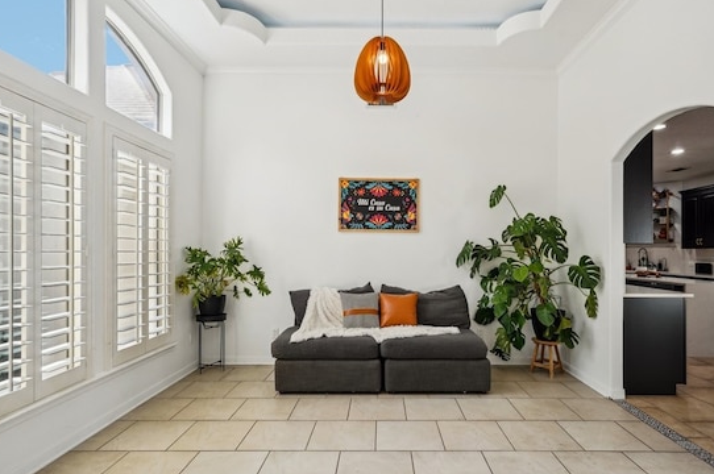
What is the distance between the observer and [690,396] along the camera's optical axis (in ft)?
11.2

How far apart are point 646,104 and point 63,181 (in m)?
4.16

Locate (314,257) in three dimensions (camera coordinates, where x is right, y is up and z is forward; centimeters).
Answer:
(-48, -24, 473)

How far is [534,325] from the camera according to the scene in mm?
4189

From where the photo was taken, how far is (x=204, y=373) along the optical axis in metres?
4.42

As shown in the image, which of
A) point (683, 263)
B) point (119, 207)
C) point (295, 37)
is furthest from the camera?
point (683, 263)

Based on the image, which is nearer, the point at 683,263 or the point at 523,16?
the point at 523,16

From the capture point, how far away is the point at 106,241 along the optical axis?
10.3 ft

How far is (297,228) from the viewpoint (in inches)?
187

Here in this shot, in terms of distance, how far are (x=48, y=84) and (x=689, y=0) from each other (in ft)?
13.5

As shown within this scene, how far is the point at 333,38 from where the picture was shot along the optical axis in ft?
13.8

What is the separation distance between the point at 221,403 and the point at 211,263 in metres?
1.39

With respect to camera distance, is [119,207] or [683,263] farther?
[683,263]

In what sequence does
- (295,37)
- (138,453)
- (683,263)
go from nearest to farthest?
(138,453)
(295,37)
(683,263)

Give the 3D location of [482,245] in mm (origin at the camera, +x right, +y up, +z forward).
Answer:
(1443, -101, 4629)

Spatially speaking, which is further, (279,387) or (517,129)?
(517,129)

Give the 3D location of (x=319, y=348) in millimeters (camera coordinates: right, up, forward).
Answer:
(-332, -1004, 3700)

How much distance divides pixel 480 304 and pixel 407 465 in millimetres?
2303

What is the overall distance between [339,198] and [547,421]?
301 cm

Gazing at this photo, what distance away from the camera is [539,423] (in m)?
2.98

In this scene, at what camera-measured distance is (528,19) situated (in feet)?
12.5

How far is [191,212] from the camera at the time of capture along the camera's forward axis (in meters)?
4.57

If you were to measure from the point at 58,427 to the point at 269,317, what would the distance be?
88.5 inches
